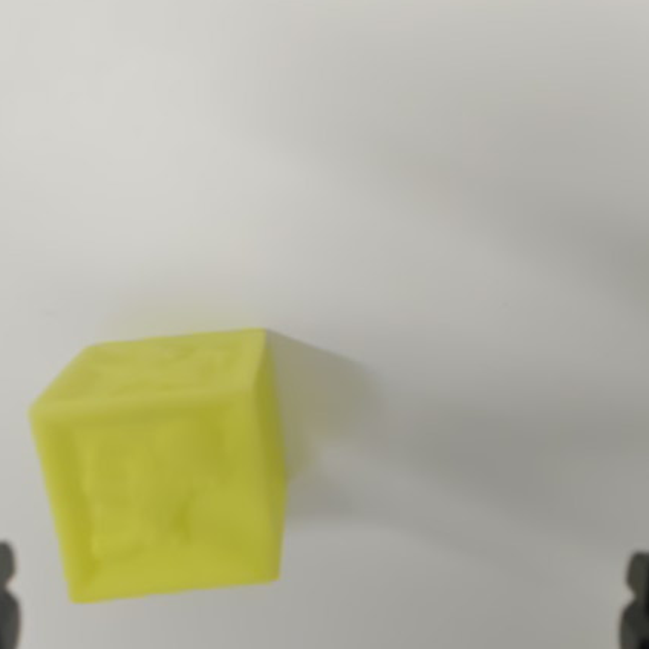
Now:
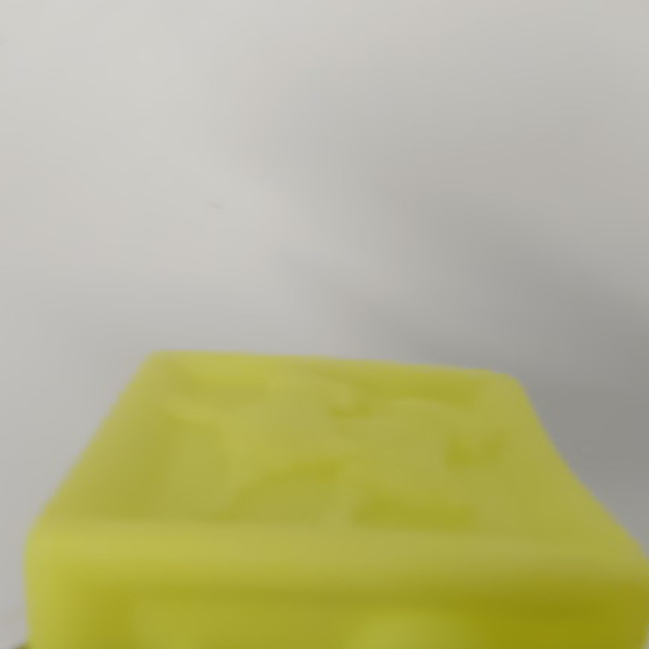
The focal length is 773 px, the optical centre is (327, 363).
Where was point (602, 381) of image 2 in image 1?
[460, 411]
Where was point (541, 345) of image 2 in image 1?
[393, 387]
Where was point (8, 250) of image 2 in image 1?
out of view
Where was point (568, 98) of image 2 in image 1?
[361, 154]
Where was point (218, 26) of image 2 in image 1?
[13, 149]
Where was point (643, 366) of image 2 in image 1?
[496, 390]
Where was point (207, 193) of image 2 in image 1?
[40, 303]
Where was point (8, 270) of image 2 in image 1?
out of view
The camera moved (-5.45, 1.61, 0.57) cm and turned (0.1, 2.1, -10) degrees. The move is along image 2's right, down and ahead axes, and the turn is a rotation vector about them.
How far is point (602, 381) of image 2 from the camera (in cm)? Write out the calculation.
Match in image 1: (460, 411)
Lens distortion: small
With the camera's turn undone = (460, 411) rotated by (-0.1, -2.1, 10) degrees = (421, 432)
Shift in x = 421 - 602 = -181 px
Pixels from centre = 421 - 327 = 94 px
Depth = (focal length · move right - pixels from centre · move ahead) / shift = (773 · (-5.45) - 94 · 0.57) / (-181) = (-4212.85 - 53.58) / (-181) = -4266.43 / (-181) = 23.6 cm
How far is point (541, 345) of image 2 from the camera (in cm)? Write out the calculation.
Match in image 1: (393, 387)
Lens distortion: small
With the camera's turn undone = (393, 387) rotated by (-0.1, -2.1, 10) degrees = (359, 397)
Shift in x = 359 - 541 = -182 px
Pixels from centre = 359 - 327 = 32 px
Depth = (focal length · move right - pixels from centre · move ahead) / shift = (773 · (-5.45) - 32 · 0.57) / (-182) = (-4212.85 - 18.24) / (-182) = -4231.09 / (-182) = 23.2 cm
